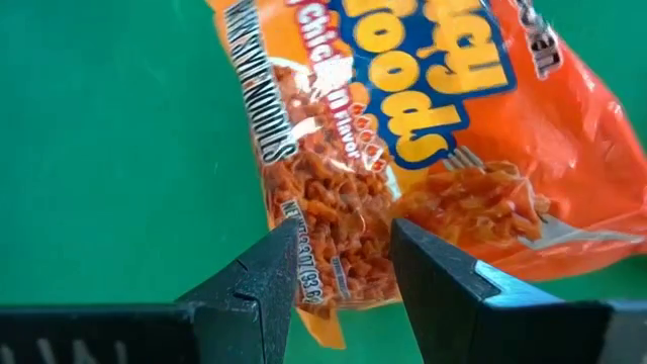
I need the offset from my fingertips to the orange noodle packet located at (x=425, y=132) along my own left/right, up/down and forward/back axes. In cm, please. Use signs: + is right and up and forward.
2.2, 3.4, 0.6
